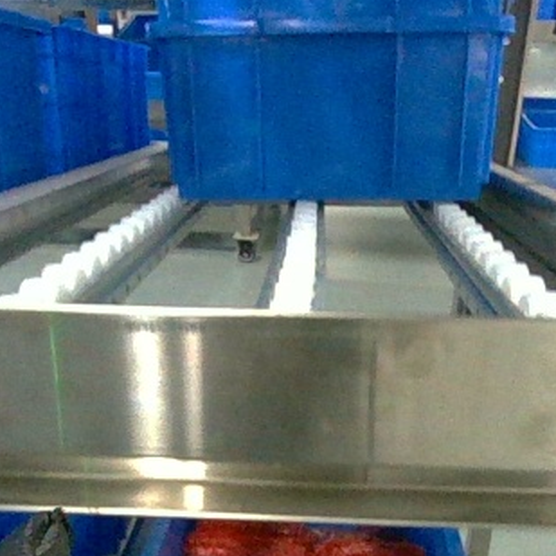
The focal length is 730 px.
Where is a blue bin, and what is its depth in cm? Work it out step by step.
Position in the image: (330, 65)
Edges: (162, 64), (499, 64)
Apparent size = 499 − 162 = 337 px
Physical size ≈ 32.1 cm
Distance = focal length × physical size ÷ apparent size = 730 × 32.1 ÷ 337 = 69.5 cm
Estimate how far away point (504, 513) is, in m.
0.320
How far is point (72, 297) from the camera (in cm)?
45.0
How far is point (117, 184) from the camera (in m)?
0.805
